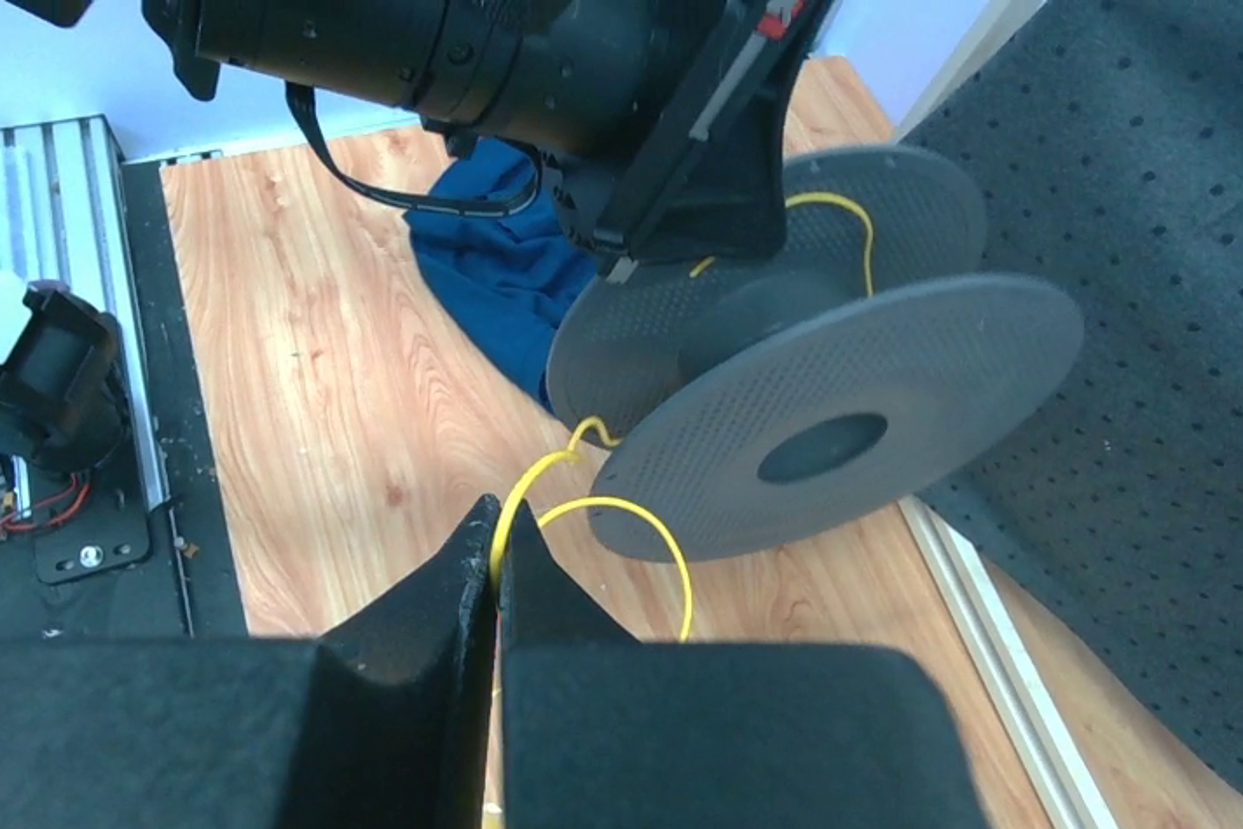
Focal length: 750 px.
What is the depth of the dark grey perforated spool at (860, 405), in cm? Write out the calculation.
Physical span ≈ 16.0 cm
Edges: (643, 504), (1076, 308)
Span in pixels = √((1076 - 643)² + (504 - 308)²) = 475 px
Distance = focal length · physical span / span in pixels = 750 · 16.0 / 475 = 25.3 cm
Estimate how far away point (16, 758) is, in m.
0.03
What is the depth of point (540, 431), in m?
0.58
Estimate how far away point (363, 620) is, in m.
0.09
